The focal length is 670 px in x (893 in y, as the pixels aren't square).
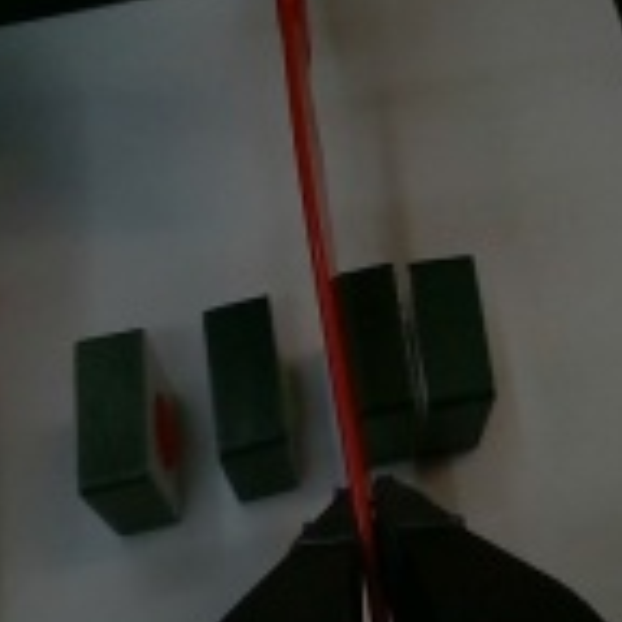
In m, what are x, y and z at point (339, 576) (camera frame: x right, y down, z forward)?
(0.004, 0.029, 0.095)

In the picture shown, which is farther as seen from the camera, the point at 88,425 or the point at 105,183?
the point at 105,183

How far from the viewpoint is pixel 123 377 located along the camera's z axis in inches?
7.33

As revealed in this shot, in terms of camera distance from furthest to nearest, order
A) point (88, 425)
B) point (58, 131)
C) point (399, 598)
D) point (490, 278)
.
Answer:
1. point (58, 131)
2. point (490, 278)
3. point (88, 425)
4. point (399, 598)

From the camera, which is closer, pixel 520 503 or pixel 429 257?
pixel 520 503

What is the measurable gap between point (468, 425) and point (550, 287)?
60 millimetres

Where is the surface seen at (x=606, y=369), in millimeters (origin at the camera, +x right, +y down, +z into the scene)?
(97, 14, 210)

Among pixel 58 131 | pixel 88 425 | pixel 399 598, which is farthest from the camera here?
pixel 58 131

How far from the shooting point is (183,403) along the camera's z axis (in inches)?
8.71

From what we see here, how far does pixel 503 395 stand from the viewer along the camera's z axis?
0.210 metres

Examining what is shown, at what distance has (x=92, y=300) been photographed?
241mm

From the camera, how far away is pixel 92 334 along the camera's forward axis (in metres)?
0.236

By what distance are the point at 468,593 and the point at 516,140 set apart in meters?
0.189

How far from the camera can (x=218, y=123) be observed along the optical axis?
0.877 feet

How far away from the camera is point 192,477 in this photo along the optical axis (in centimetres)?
21.1

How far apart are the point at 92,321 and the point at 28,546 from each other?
6.1 centimetres

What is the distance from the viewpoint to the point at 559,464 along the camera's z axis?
0.653ft

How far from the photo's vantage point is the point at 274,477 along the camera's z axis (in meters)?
0.194

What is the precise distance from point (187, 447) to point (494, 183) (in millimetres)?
129

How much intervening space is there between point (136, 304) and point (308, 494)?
8.2cm

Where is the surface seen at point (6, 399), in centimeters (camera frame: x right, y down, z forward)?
(-10.1, 2.3, 22.9)

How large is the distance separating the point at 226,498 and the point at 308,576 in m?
0.115

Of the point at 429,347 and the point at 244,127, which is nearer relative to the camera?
the point at 429,347
